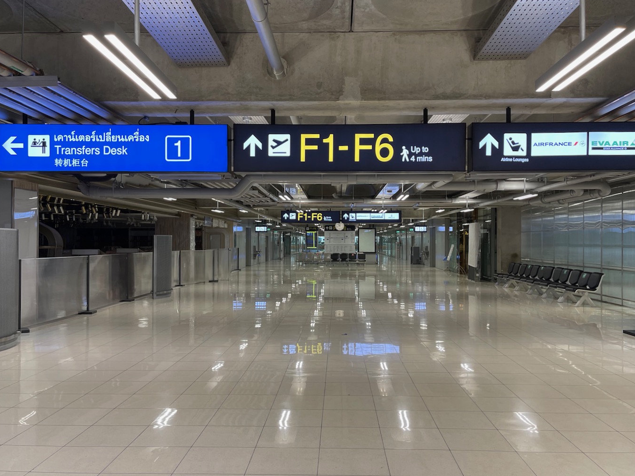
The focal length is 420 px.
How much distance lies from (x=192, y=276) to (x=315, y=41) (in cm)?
1395

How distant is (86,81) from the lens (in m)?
5.66

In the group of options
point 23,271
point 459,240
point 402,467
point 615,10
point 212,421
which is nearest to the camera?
point 402,467

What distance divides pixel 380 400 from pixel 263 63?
14.5 feet

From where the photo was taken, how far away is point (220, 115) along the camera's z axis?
698 centimetres

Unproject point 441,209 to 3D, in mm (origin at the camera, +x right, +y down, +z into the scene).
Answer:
(6592, -1518, 22263)

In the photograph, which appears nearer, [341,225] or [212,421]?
[212,421]

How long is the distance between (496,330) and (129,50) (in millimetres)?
7932

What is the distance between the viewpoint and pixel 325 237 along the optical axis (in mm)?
32813

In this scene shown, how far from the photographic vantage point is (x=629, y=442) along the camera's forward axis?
11.9ft

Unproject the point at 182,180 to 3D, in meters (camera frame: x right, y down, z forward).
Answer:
(-3.92, -1.65, 12.23)

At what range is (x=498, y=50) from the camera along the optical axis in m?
5.22

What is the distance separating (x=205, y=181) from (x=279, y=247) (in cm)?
4015

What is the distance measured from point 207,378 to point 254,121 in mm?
4853

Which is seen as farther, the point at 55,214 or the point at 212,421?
the point at 55,214

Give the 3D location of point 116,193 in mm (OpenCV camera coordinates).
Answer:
(-5039, -1119, 10565)

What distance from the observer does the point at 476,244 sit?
20.2 metres

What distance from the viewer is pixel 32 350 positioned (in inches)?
265

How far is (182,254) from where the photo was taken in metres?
16.8

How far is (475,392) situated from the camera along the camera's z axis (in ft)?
15.9

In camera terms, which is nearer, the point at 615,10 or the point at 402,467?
the point at 402,467

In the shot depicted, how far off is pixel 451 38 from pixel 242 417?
5.13 metres

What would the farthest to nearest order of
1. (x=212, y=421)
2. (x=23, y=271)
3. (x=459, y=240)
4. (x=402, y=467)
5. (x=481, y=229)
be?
(x=459, y=240) > (x=481, y=229) > (x=23, y=271) > (x=212, y=421) > (x=402, y=467)
